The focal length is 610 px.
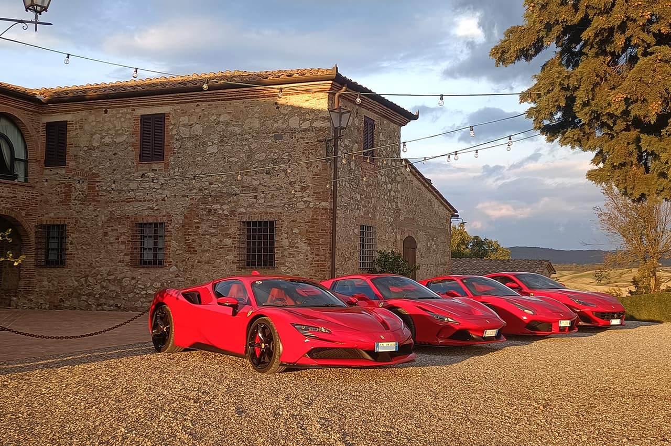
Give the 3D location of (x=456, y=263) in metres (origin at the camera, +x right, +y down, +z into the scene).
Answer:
(7.80, 2.58, 39.12)

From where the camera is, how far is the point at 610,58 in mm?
8867

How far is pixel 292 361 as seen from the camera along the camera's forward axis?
259 inches

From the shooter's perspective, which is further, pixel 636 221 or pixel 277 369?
pixel 636 221

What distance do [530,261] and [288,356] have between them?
37.6 m

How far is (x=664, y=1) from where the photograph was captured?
795cm

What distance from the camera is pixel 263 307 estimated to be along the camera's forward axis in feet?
23.8

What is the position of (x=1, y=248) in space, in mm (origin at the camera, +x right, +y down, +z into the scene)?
(-11191, 869, 20375)

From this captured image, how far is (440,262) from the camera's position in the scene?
78.5 ft

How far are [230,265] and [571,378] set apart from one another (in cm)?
1211

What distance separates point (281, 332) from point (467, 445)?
289 cm

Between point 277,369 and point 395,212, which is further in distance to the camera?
point 395,212

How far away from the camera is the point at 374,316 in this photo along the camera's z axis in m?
7.34

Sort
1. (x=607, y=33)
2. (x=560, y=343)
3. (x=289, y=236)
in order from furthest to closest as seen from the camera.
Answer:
(x=289, y=236) → (x=560, y=343) → (x=607, y=33)

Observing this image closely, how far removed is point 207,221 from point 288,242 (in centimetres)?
277

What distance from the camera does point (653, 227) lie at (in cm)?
2823

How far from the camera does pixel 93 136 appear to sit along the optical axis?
19.8 meters

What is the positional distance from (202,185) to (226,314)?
11.1 m

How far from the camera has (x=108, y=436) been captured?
4.44 m

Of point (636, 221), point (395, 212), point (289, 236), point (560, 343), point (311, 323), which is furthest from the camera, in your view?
point (636, 221)

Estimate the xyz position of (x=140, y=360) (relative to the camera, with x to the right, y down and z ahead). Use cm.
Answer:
(-259, 182, 808)

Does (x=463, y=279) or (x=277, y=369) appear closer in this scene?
(x=277, y=369)

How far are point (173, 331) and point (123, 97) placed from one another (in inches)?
507
